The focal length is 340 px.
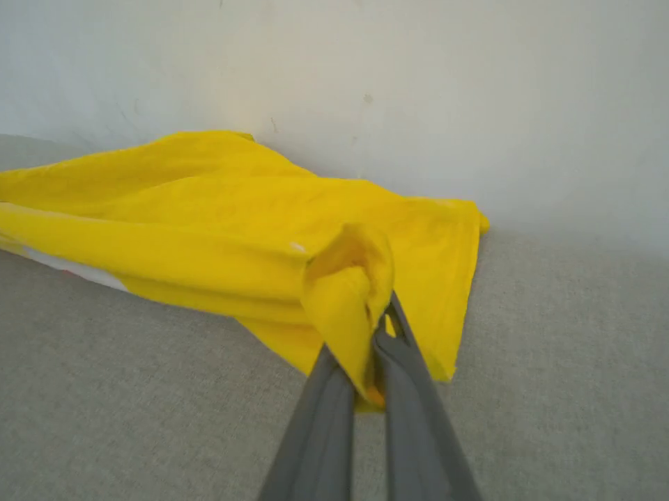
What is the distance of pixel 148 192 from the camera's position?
328 millimetres

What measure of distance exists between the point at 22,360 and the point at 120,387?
6.9 centimetres

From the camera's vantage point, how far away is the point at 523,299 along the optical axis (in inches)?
9.08

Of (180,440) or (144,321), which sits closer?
(180,440)

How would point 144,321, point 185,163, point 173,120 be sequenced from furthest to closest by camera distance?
1. point 173,120
2. point 185,163
3. point 144,321

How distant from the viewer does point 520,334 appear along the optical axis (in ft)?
0.687

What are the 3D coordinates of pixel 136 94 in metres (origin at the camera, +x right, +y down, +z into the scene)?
(-0.260, -0.207, 0.474)

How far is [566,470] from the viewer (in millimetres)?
154

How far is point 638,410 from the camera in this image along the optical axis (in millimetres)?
171

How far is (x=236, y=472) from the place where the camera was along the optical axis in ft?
0.536

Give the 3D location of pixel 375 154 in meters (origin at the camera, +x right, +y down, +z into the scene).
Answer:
(0.049, -0.112, 0.398)

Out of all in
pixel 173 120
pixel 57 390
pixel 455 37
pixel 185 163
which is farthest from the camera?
pixel 173 120

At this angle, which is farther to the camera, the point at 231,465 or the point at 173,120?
the point at 173,120

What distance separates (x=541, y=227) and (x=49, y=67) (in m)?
0.693

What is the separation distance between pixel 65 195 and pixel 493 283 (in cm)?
37.1

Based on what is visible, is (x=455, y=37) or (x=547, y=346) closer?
(x=547, y=346)

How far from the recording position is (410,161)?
386 mm

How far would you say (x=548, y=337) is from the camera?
206 mm

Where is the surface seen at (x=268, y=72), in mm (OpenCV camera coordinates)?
(-70, -193, 376)

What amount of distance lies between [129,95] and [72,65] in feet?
0.280

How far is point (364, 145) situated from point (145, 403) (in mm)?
318

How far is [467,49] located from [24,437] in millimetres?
398

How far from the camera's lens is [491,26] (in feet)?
0.869
